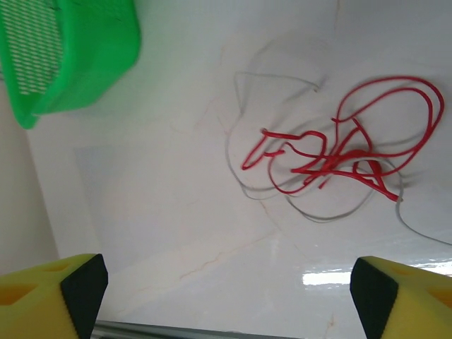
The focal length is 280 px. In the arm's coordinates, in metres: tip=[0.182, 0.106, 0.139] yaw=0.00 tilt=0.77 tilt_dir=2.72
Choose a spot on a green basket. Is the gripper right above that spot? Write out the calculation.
Green basket: at (66, 49)
Going straight down, the gripper lands at: (354, 193)
Error right in the picture ≈ -0.227 m
Error up in the picture ≈ 0.113 m
Picture right, in the arm's axes = (cos(yaw), sin(yaw)) = (cos(0.00), sin(0.00)) = (1.000, 0.000)
Picture up, in the arm's axes = (-sin(yaw), cos(yaw)) = (0.000, 1.000)
Move = error right × picture right + error up × picture up = -0.227 × (1.000, 0.000) + 0.113 × (0.000, 1.000) = (-0.227, 0.113) m
Target = tip + move = (0.182, 0.106) + (-0.227, 0.113) = (-0.045, 0.219) m
Length of the move = √((-0.227)² + 0.113²) = 0.254 m
Lined up (within 0.02 m)? 0.254 ≥ 0.02, so no
